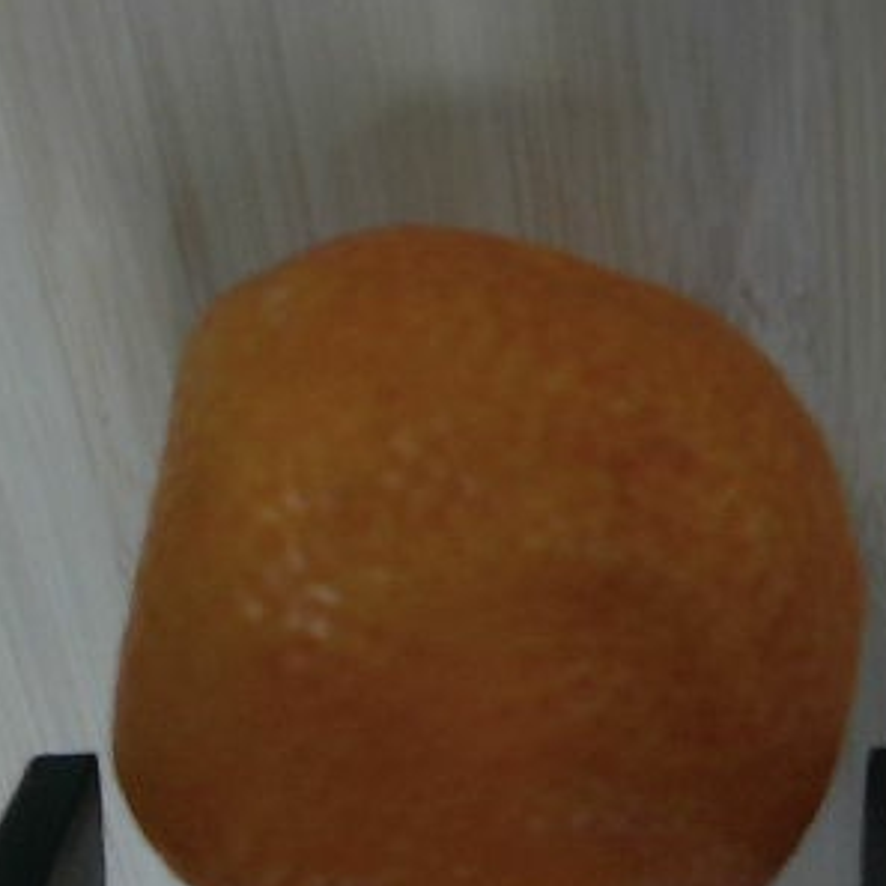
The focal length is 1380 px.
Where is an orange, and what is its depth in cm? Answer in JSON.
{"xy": [493, 633], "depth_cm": 11.7}
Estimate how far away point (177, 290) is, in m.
0.17
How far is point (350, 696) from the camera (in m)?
0.12
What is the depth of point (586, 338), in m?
0.12
